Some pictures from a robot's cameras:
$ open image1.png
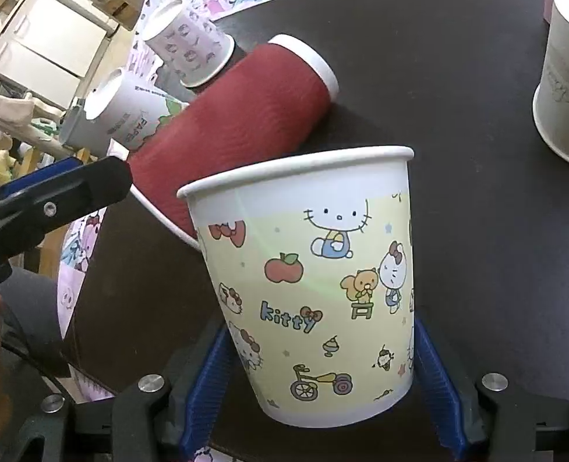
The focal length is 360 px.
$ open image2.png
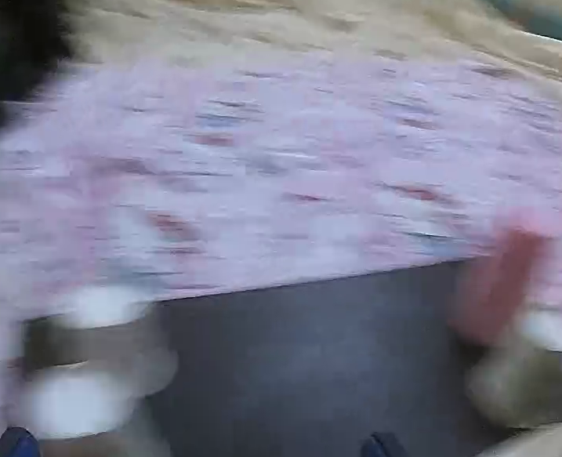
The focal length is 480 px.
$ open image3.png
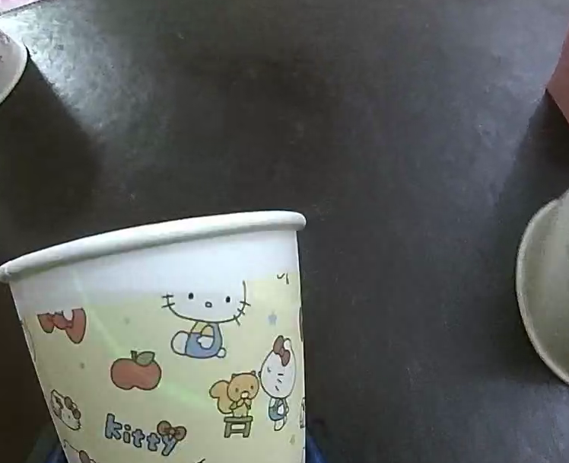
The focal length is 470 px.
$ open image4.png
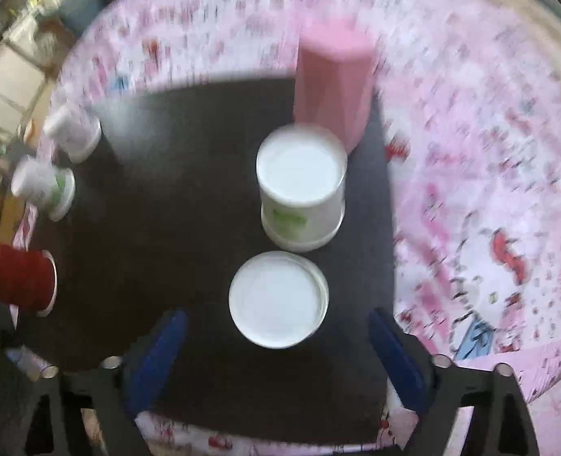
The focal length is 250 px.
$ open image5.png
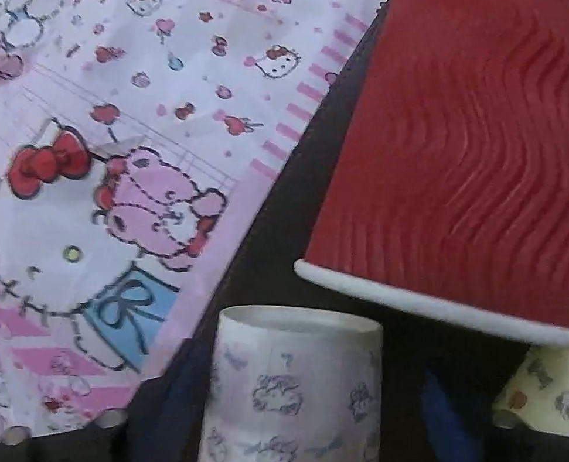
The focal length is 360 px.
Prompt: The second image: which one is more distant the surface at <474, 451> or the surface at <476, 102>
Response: the surface at <476, 102>

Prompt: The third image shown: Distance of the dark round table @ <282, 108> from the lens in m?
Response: 0.194 m

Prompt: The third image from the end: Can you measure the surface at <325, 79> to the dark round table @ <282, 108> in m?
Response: 0.024 m

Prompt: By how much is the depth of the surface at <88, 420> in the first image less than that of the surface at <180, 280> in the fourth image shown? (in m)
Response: 0.144 m

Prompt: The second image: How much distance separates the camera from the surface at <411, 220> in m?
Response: 0.562 m

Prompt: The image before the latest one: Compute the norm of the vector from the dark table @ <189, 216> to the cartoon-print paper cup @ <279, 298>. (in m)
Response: 0.137 m

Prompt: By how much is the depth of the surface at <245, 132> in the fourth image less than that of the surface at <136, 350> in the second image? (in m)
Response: 0.075 m

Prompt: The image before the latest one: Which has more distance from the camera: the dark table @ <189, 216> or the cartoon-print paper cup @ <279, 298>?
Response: the dark table

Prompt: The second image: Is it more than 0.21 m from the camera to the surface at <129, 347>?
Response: yes

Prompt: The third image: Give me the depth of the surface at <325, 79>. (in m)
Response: 0.196 m

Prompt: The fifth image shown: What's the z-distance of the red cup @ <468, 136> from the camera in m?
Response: 0.059 m

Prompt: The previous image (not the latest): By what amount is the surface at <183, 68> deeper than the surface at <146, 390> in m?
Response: 0.225 m

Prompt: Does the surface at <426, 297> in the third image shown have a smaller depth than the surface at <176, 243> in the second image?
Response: yes

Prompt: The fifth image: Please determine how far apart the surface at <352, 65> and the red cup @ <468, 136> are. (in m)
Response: 0.092 m

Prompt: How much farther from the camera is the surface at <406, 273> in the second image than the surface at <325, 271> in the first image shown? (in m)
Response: 0.405 m

